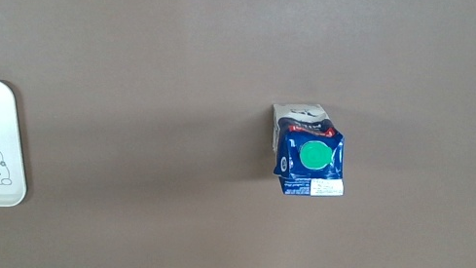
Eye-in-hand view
Not the length, the width: how wide is the green cap at (x=315, y=153)?
1. 3.5 centimeters
2. 6.7 centimeters
1

What distance separates the green cap at (x=315, y=153) from the camera?
1. 75.2 centimeters
2. 42.2 centimeters
2

